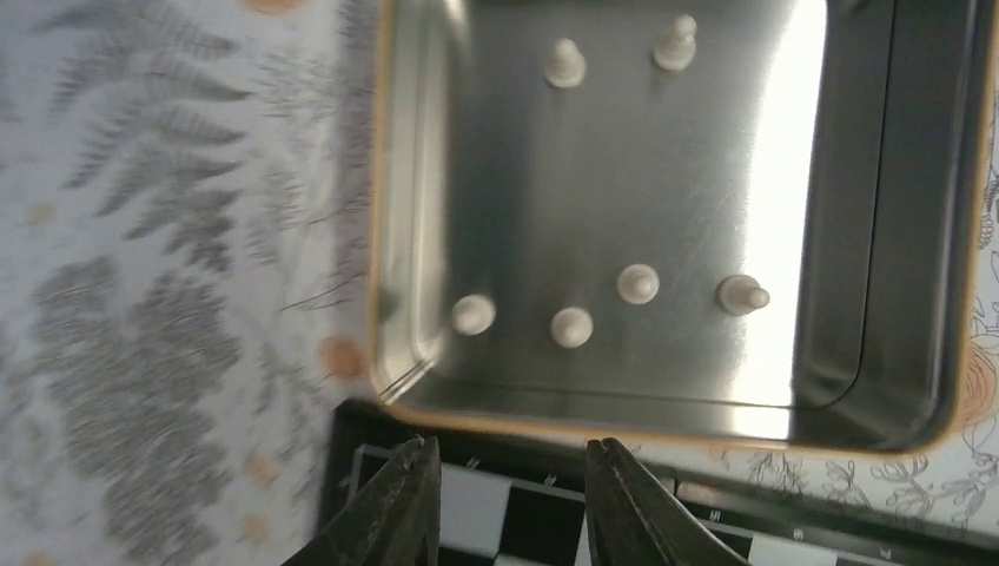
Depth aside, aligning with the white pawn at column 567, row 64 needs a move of 0.021 m right and 0.065 m up.
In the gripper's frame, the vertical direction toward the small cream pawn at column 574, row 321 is down.
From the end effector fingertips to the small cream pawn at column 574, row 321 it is 0.117 m.
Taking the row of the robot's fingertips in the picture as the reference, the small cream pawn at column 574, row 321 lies above it.
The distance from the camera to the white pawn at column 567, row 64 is 0.195 m.
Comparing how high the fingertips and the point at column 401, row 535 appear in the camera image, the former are higher.
